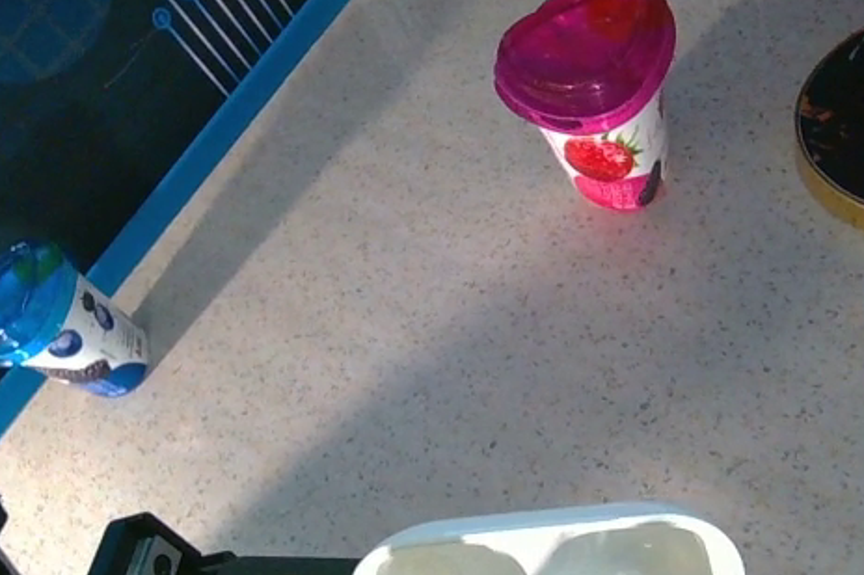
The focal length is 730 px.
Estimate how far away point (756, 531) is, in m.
0.33
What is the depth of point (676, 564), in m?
0.11
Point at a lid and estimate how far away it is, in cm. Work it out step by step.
Pixel: (580, 62)
Edge pixels: (515, 111), (668, 2)
Size in the image = √((668 − 515)² + (111 − 2)²) = 188 px
True size ≈ 9.3 cm
Depth = focal length × true size / size in the image = 730 × 9.3 / 188 = 36.1 cm
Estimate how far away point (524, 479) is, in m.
0.39
